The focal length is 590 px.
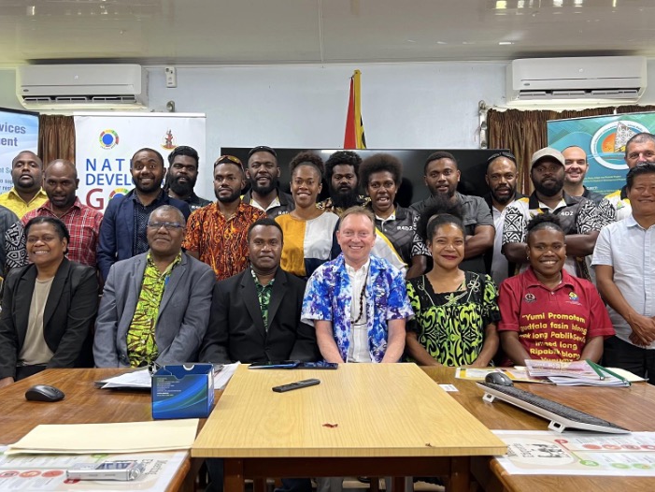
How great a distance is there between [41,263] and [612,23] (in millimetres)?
5162

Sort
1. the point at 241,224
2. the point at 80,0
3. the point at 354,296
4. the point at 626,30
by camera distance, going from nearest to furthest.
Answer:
the point at 354,296
the point at 241,224
the point at 80,0
the point at 626,30

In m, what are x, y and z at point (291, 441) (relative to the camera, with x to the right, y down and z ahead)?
(-0.08, 0.45, 1.37)

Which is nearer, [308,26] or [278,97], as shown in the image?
[308,26]

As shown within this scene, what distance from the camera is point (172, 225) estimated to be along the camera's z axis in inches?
123

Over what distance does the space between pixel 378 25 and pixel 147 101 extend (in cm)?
276

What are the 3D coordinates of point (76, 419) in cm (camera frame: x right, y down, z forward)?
(-70, 48, 163)

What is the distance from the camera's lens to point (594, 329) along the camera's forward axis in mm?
3024

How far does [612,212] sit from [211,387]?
306cm

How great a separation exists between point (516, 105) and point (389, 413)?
18.7 feet

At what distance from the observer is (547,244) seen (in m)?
3.16

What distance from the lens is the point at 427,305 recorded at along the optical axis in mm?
3013

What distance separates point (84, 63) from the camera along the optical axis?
6.41 m

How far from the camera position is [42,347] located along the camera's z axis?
3.04 meters

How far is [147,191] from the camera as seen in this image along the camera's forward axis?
154 inches

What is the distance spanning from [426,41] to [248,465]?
5.37 meters

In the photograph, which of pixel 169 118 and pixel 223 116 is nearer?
pixel 169 118

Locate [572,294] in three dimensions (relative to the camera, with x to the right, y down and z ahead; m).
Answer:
(1.25, 0.25, 3.09)

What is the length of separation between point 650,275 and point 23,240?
362cm

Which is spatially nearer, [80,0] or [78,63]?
[80,0]

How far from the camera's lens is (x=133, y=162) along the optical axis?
3.94 metres

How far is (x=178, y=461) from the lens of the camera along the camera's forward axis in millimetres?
1282

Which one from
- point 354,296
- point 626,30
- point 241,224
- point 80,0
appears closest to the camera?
point 354,296
